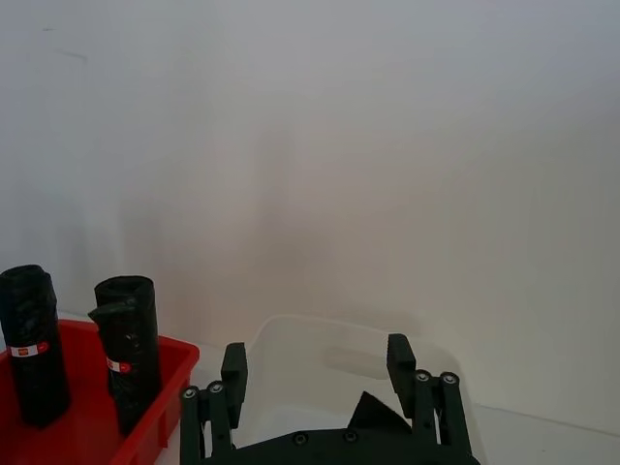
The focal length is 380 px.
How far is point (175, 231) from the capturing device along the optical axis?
47.4 centimetres

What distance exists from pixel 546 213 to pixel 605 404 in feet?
0.79

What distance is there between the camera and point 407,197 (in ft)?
1.32

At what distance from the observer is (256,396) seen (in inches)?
15.13

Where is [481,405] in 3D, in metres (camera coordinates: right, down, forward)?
(0.215, 0.214, 0.468)

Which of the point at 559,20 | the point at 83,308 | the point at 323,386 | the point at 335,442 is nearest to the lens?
the point at 335,442

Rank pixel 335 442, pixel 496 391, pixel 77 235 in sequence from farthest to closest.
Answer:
pixel 77 235 > pixel 496 391 > pixel 335 442

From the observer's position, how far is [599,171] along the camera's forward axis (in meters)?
0.36

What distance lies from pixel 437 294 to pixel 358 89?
24.0 centimetres

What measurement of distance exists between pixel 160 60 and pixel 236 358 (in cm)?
37.3

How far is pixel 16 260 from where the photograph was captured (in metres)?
0.54

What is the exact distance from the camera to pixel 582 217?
372 millimetres

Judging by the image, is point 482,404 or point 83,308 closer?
point 482,404

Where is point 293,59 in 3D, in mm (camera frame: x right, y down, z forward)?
(-16, -174, 382)

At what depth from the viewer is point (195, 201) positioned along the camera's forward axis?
0.46m

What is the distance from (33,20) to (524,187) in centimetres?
55.6

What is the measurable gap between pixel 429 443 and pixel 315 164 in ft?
1.08

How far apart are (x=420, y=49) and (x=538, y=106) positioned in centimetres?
12.0

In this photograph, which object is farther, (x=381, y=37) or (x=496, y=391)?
(x=496, y=391)

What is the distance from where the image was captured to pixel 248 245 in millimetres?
461

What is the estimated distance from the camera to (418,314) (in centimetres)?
44.5

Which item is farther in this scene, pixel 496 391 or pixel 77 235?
pixel 77 235

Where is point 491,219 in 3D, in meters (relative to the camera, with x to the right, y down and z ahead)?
(0.189, -0.014, 0.392)
